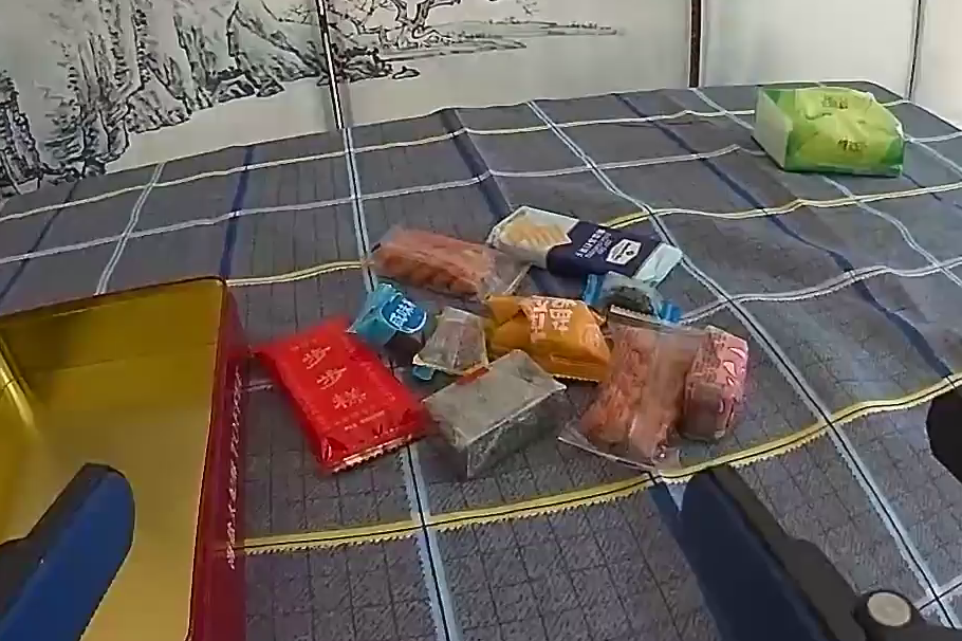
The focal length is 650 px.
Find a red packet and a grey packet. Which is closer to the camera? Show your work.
Red packet: at (350, 402), depth ≈ 32.4 cm
Grey packet: at (492, 416), depth ≈ 28.8 cm
Comparison: 28.8 < 32.4
Closer to the camera: grey packet
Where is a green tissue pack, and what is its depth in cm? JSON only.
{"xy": [832, 129], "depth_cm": 48.3}
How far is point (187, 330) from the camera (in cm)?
38.0
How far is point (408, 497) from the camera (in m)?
0.284
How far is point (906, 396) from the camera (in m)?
0.281
